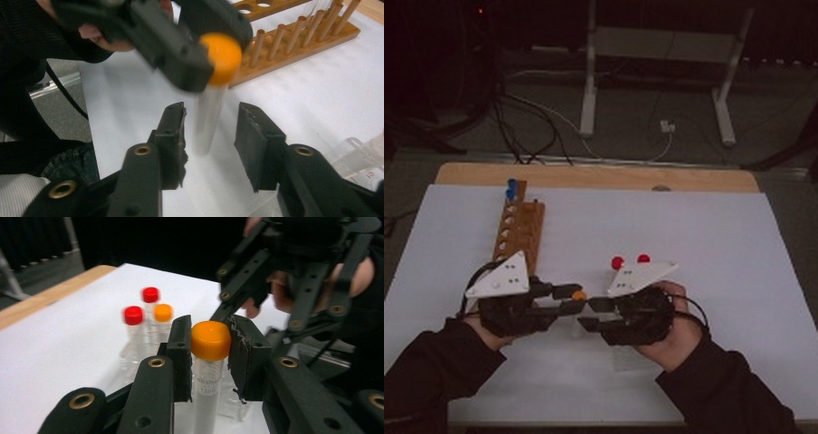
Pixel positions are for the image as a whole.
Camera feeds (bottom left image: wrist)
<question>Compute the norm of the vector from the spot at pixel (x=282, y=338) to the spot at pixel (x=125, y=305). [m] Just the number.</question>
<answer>0.377</answer>
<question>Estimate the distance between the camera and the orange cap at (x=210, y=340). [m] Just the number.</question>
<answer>0.084</answer>
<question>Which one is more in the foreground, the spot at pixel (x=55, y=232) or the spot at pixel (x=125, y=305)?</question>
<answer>spot at pixel (x=125, y=305)</answer>
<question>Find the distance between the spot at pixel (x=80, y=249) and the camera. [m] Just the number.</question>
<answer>1.354</answer>
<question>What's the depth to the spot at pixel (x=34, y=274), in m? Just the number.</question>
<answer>1.864</answer>
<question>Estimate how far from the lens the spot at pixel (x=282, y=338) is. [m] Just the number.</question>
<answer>0.118</answer>
